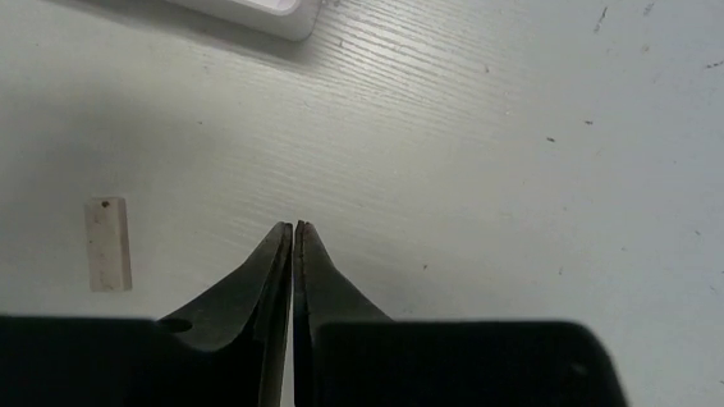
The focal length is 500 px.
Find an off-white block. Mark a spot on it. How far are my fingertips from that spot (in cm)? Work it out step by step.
Where the fingertips would meet: at (293, 235), depth ≈ 14.9 cm
Off-white block: at (105, 213), depth ≈ 28.7 cm
Ahead = object depth - fingertip depth = 28.7 - 14.9 = 13.8 cm
Right of the fingertips ≈ -11.4 cm
Down from the fingertips ≈ 0.3 cm
Total distance = √(ahead² + right² + down²) = √(13.8² + (-11.4)² + 0.3²) = 17.9 cm
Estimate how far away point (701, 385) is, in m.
0.279
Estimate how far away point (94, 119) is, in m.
0.294
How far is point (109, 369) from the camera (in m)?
0.032
